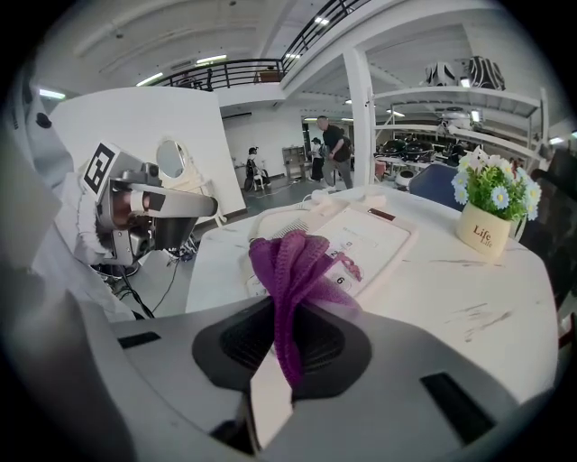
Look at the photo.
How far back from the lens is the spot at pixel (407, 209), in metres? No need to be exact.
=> Maybe 0.31 m.
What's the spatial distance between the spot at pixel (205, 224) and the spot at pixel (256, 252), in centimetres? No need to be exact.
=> roughly 262 cm
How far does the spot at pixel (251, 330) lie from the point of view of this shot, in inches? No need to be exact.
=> The spot at pixel (251, 330) sits about 3 in away.
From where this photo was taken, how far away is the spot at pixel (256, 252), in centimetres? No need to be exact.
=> I'd say 11 cm.
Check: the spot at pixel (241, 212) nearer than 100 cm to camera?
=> no
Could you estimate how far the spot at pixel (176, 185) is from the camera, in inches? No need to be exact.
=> It's roughly 66 in from the lens.
